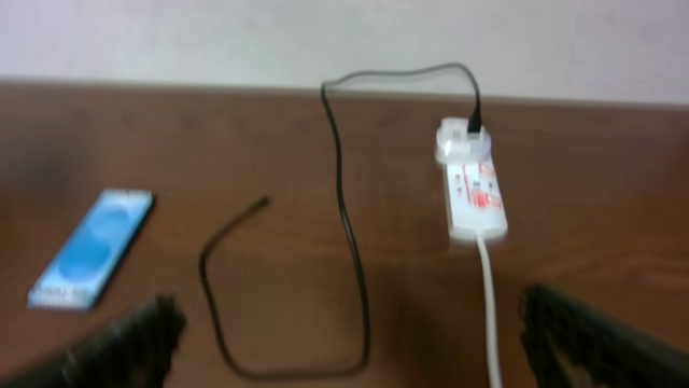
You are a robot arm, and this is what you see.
Q: teleop check: sideways distance from claw to the phone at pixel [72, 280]? Use a full sentence.
A: The sideways correction needed to align the end effector with the phone is 29.3cm to the left.
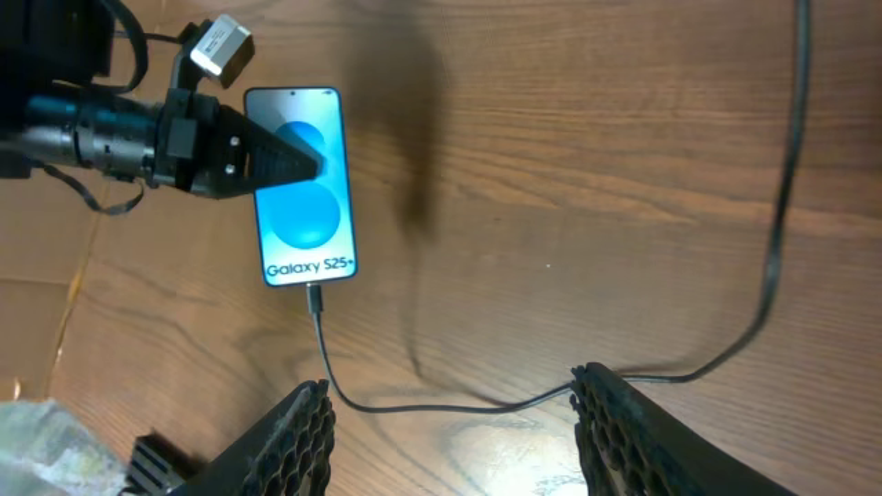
Q: teleop check: sideways distance from claw to the phone? Use a full sentence.
A: The sideways correction needed to align the end effector with the phone is 11.0cm to the left.
